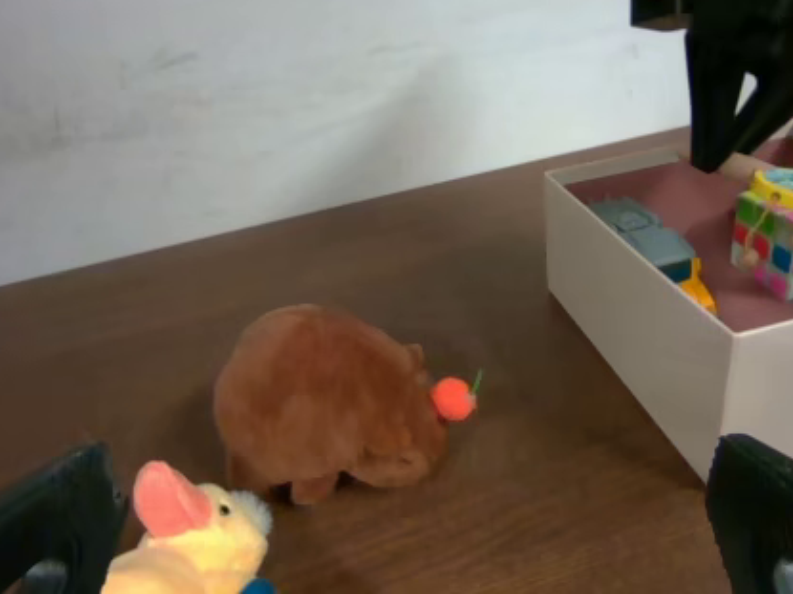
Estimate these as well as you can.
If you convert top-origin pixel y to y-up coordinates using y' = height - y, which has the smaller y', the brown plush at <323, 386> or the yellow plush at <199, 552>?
the yellow plush
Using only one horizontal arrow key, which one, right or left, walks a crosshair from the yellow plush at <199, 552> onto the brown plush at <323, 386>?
right
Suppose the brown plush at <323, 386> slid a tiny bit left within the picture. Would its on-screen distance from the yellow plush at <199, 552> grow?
no
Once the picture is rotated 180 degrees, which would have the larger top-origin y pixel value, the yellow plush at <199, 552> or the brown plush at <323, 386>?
the brown plush
